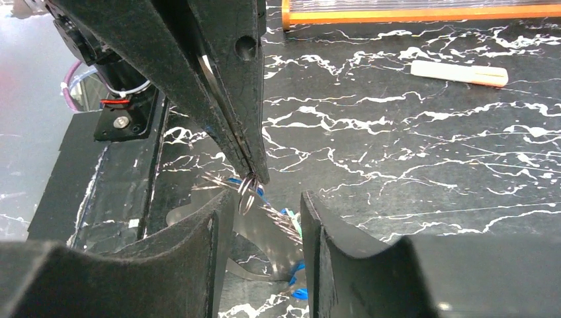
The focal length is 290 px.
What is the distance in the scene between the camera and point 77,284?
37mm

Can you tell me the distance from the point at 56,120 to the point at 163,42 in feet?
1.325

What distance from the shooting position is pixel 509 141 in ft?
1.074

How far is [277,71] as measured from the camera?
1.370ft

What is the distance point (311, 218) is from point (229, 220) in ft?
0.144

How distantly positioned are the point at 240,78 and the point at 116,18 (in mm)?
45

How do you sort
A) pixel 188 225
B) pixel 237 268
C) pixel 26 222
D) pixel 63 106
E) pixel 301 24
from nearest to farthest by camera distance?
1. pixel 188 225
2. pixel 237 268
3. pixel 26 222
4. pixel 63 106
5. pixel 301 24

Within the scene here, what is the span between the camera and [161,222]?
29.6 centimetres

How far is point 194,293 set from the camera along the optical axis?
0.076m

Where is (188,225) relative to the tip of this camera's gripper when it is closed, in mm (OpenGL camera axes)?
(-23, -3, 54)

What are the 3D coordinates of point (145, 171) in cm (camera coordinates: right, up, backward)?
(-15.9, -1.1, -33.6)

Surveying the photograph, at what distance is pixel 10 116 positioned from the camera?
1.315 feet

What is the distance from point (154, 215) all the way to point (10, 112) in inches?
11.83

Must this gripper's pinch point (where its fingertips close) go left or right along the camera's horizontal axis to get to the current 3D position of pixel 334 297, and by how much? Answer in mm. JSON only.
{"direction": "right", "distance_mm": 20}

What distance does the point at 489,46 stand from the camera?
422 millimetres

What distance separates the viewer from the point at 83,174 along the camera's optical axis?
1.098 ft

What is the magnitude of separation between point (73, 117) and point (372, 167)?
1.310 feet

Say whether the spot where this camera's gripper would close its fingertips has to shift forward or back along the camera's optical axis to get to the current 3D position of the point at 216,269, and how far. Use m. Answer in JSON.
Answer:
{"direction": "back", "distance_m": 0.046}

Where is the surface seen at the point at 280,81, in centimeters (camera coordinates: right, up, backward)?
(0.0, 11.4, -40.6)

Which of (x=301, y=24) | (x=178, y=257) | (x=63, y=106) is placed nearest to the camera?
(x=178, y=257)

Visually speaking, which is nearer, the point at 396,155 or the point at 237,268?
the point at 237,268

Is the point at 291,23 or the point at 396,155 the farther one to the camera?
the point at 291,23

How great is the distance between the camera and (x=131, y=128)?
36.6cm

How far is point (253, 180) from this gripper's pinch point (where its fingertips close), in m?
0.011

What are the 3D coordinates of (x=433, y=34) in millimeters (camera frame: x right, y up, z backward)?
(240, 201, -448)

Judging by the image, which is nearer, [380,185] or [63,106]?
[380,185]

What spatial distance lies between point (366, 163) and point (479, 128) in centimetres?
15.0
